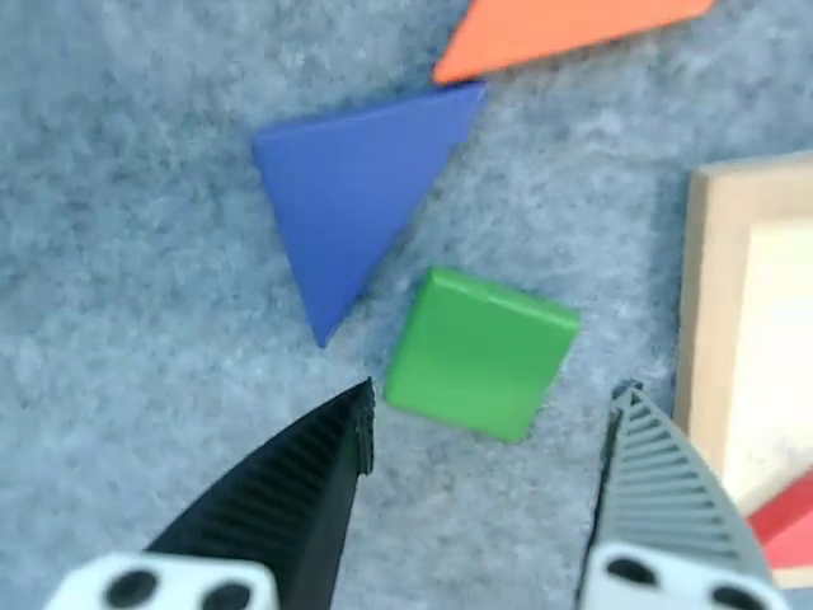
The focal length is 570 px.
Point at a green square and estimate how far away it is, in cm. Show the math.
Location: (482, 355)
Endpoints: (402, 331), (552, 379)
Span in the image = √((552 - 402)² + (379 - 331)²) = 157 px
Physical span ≈ 3.6 cm
Depth = focal length × physical span / span in the image = 570 × 3.6 / 157 = 13.1 cm
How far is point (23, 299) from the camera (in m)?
0.134
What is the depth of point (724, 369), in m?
0.132
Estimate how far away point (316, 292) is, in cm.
12.2
